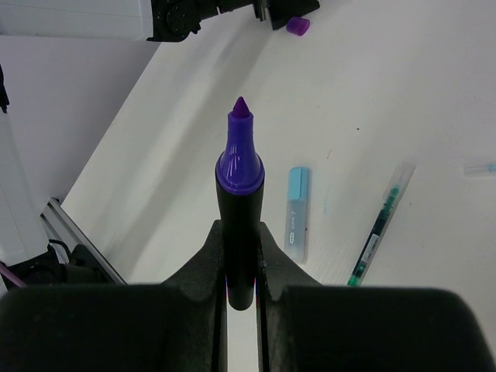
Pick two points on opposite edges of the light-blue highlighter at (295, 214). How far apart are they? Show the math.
Actual size ≈ 2.5 cm
Edges: (287, 214), (307, 215)
Size in the image = √((307 − 287)² + (215 − 214)²) = 20 px
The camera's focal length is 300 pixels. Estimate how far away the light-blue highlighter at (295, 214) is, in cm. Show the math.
Depth = focal length × actual size / size in the image = 300 × 2.5 / 20 = 37.5 cm
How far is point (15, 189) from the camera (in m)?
0.350
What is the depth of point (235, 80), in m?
0.519
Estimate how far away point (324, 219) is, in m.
0.349
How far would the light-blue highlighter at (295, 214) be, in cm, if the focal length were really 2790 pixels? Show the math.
Depth = focal length × actual size / size in the image = 2790 × 2.5 / 20 = 348.8 cm
